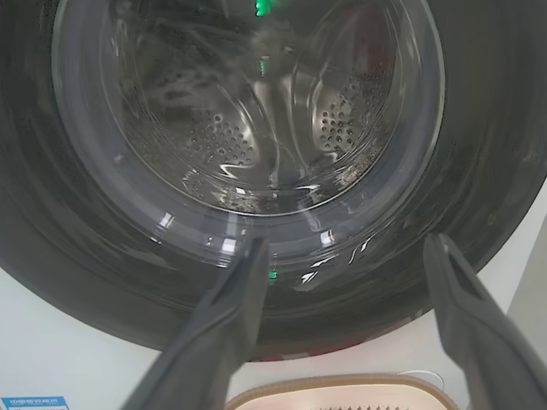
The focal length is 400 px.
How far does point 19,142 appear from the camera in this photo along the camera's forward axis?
31.5cm

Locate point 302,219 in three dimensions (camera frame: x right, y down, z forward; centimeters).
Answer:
(3.1, 1.6, 40.3)

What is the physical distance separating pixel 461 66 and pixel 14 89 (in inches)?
12.83

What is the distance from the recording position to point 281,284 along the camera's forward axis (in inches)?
15.14

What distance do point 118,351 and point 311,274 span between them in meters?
0.22

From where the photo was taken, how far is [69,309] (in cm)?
37.2

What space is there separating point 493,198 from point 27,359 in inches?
19.21

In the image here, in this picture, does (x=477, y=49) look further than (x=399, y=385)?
No

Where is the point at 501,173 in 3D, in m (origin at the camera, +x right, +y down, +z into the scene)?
(0.193, -0.025, 0.303)

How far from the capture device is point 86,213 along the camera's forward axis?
34.6cm

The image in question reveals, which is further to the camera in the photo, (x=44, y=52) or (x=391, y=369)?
(x=391, y=369)

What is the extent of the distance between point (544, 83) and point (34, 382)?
0.58 meters

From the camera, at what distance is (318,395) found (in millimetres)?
469

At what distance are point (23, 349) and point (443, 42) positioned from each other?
1.615ft

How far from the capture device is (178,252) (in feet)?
1.26

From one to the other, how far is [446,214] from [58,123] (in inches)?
12.82

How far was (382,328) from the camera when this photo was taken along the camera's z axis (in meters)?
0.37

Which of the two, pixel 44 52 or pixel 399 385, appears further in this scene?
pixel 399 385

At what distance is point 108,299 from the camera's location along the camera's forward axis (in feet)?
1.20

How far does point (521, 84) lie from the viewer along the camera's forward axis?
0.27 meters

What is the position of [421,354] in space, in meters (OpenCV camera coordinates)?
(0.182, 0.186, 0.466)
